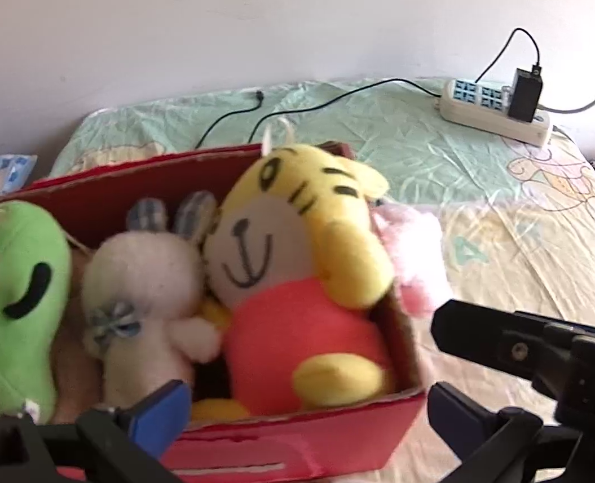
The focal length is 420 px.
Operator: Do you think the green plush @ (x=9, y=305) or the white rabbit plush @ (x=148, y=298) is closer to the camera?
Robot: the green plush
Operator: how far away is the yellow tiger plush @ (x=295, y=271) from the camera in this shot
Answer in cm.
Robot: 21.1 cm
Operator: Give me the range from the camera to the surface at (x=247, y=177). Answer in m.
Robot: 0.246 m
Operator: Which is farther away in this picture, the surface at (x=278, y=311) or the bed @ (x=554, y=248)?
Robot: the bed @ (x=554, y=248)
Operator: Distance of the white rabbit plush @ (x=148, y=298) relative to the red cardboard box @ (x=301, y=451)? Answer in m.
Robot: 0.116 m
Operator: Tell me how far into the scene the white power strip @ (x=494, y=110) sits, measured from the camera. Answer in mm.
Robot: 531 mm
